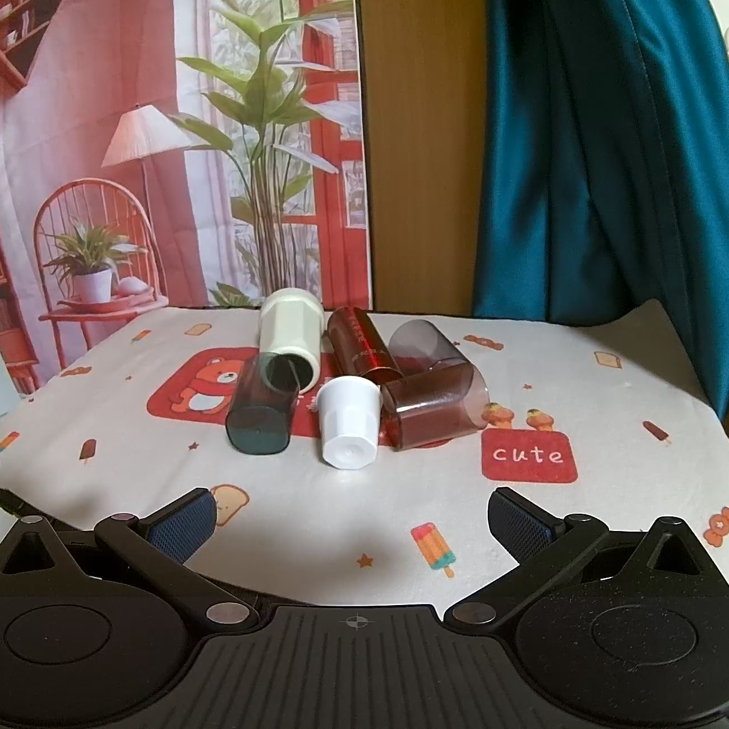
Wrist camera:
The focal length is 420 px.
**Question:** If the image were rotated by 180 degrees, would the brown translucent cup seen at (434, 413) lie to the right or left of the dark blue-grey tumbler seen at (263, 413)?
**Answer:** left

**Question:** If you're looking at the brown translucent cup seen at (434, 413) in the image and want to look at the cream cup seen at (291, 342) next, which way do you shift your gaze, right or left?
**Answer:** left

